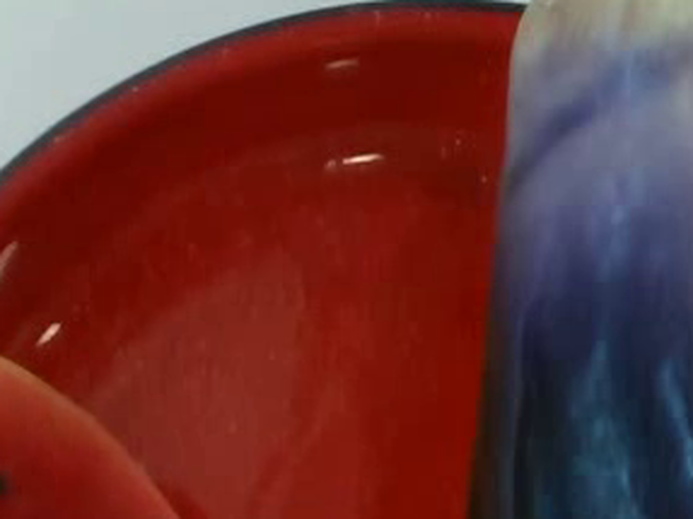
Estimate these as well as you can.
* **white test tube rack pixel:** can't see any white test tube rack
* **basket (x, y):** can't see any basket
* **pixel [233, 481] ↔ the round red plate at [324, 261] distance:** 5 cm
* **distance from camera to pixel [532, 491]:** 15 cm
